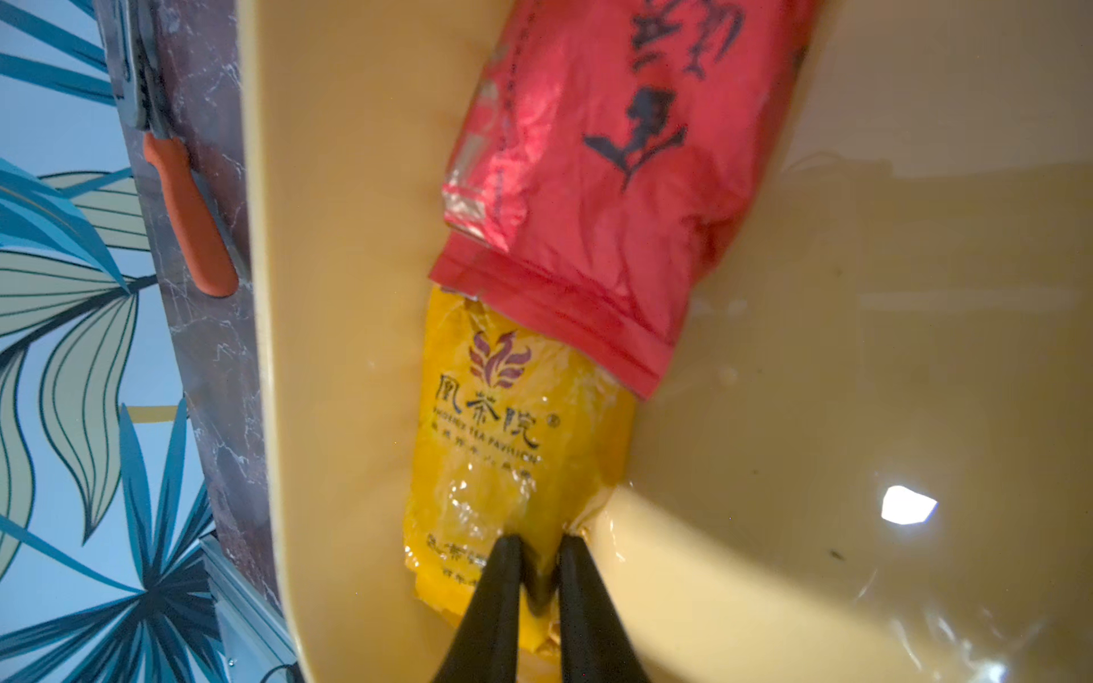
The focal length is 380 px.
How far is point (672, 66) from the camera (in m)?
0.057
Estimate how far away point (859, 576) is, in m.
0.084
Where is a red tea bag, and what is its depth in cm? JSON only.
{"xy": [591, 178], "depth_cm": 6.5}
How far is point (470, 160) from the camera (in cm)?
7.4
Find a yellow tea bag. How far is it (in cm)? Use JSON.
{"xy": [509, 449], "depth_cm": 8.7}
